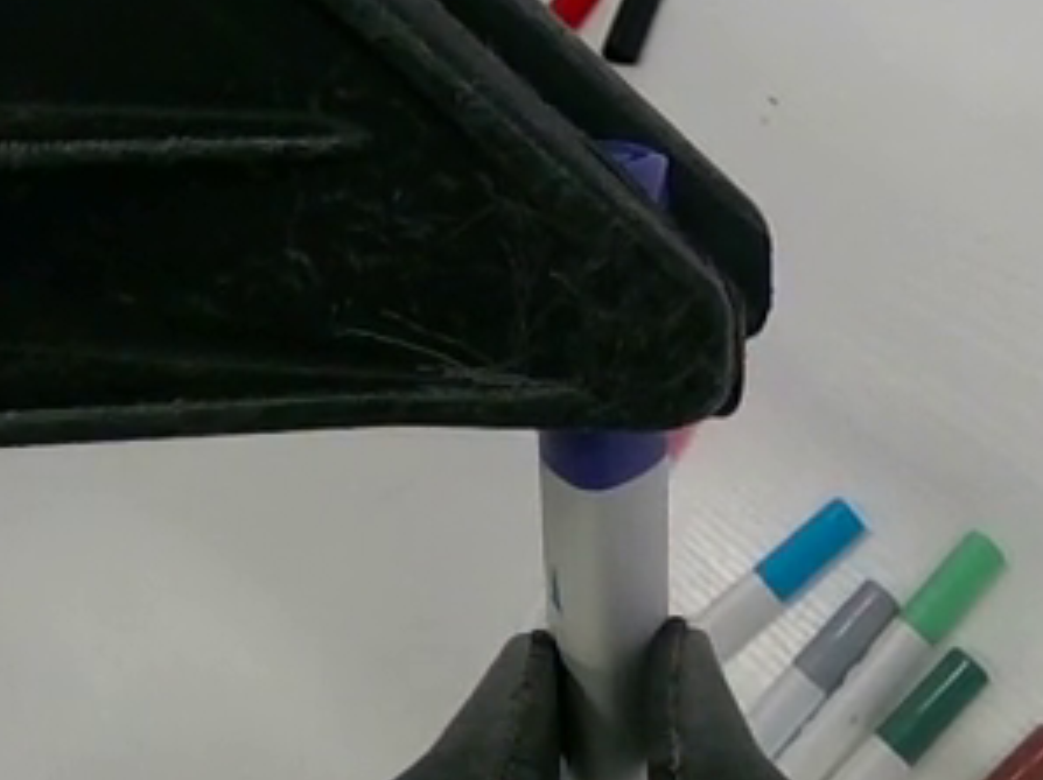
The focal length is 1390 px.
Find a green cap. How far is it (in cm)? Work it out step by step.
Position in the image: (960, 578)
Endpoints: (916, 632), (990, 543)
Size in pixels = √((990 − 916)² + (632 − 543)²) = 116 px
Physical size ≈ 2.9 cm
Depth = focal length × physical size ÷ size in pixels = 1390 × 2.9 ÷ 116 = 34.8 cm
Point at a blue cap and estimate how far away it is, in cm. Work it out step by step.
Position in the image: (806, 554)
Endpoints: (768, 587), (854, 510)
Size in pixels = √((854 − 768)² + (587 − 510)²) = 115 px
Physical size ≈ 3.0 cm
Depth = focal length × physical size ÷ size in pixels = 1390 × 3.0 ÷ 115 = 36.3 cm
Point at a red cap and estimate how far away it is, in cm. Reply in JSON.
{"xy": [1041, 764], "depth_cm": 32.6}
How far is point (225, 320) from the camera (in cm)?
11.6
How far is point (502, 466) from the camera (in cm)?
40.9
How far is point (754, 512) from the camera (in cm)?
37.8
